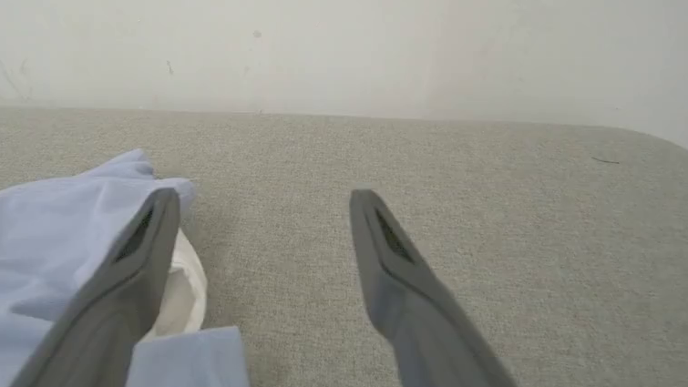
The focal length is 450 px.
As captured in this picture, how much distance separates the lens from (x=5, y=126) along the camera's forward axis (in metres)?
0.405

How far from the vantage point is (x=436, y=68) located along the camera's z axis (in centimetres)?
55.4

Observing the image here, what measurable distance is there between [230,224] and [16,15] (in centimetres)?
48.6

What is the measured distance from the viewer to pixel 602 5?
503 mm

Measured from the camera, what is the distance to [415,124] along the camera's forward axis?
450 millimetres

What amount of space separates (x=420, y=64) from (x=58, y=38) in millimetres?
476

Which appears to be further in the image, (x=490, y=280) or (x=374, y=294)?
(x=490, y=280)

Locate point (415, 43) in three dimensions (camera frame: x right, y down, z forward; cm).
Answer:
(8.3, -17.6, 53.2)

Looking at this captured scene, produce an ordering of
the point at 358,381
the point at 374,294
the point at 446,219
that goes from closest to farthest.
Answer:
the point at 374,294, the point at 358,381, the point at 446,219

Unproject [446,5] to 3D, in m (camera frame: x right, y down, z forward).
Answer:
(0.113, -0.208, 0.503)

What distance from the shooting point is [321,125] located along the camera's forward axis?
0.437 meters

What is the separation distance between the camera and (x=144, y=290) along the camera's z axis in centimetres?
8.0

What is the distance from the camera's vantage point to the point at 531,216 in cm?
34.1

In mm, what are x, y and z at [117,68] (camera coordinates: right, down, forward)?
(-308, -169, 563)

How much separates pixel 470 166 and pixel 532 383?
18.8cm

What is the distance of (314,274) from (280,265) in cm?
2.2

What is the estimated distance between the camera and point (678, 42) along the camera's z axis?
20.79 inches

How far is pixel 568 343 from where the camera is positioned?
0.259 meters

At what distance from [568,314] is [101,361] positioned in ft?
0.864

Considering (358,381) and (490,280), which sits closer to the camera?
(358,381)

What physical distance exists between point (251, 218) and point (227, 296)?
0.220 feet

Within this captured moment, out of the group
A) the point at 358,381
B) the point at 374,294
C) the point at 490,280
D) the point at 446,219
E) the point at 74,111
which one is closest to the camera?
the point at 374,294
